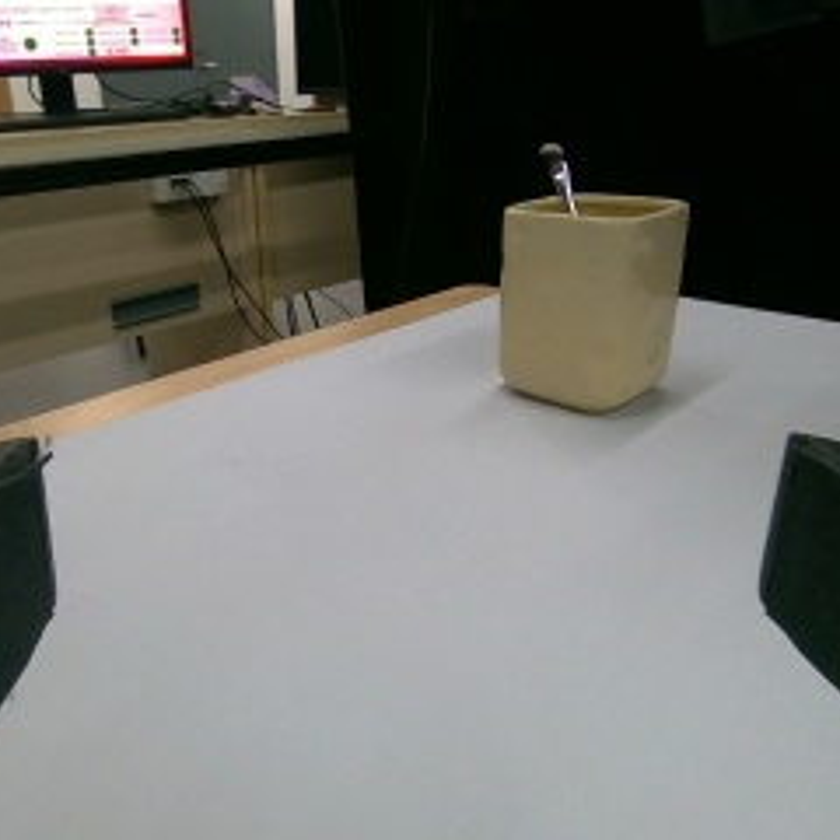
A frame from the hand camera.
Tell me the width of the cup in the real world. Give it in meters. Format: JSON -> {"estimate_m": 0.097}
